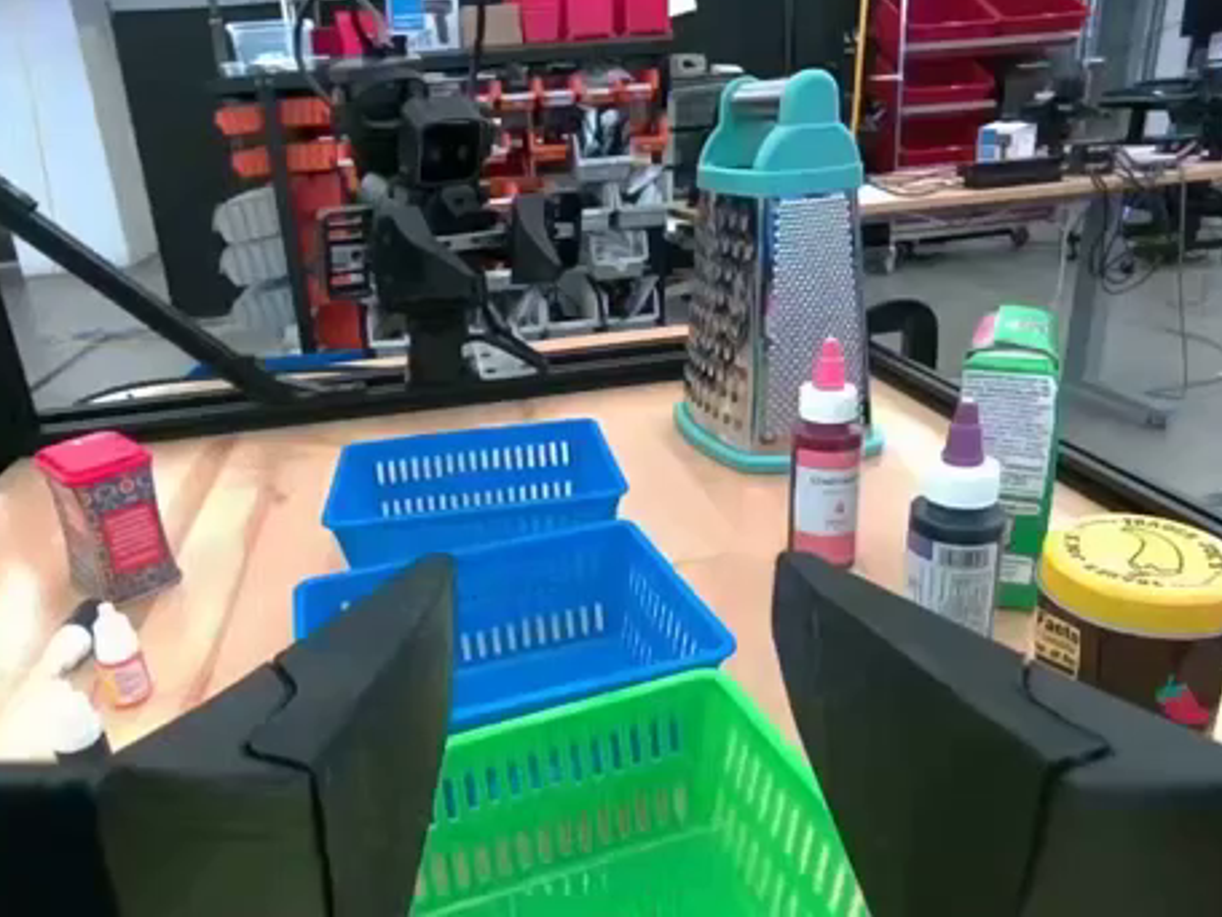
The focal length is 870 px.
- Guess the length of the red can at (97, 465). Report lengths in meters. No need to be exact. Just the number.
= 0.09
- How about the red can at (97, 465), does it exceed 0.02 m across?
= Yes.
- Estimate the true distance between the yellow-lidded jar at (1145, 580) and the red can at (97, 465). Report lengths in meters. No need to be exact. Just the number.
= 0.45
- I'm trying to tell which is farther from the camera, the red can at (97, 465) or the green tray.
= red can
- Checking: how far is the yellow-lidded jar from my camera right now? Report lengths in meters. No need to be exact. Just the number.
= 0.23
